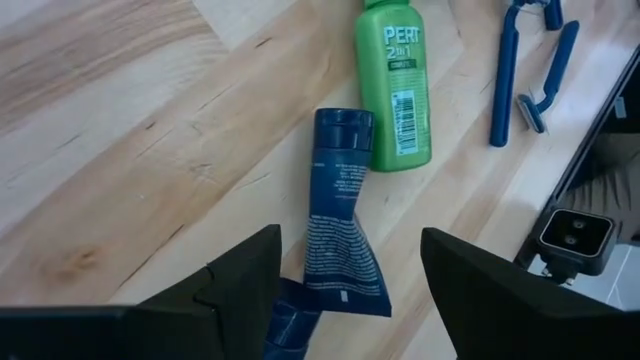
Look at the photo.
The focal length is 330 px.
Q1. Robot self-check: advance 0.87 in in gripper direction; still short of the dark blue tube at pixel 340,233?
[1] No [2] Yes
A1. [2] Yes

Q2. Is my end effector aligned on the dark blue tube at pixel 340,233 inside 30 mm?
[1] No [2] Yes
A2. [2] Yes

